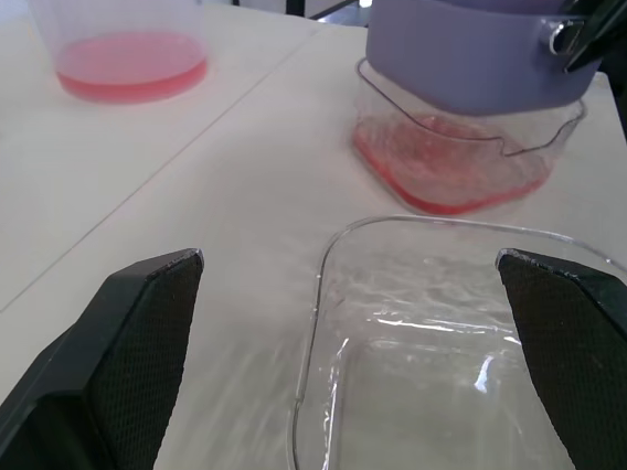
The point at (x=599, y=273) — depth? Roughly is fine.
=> I'd say 7 cm.
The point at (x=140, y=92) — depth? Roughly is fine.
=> I'd say 45 cm.
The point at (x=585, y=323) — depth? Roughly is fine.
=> I'd say 7 cm.
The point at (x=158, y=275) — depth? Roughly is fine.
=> I'd say 8 cm.
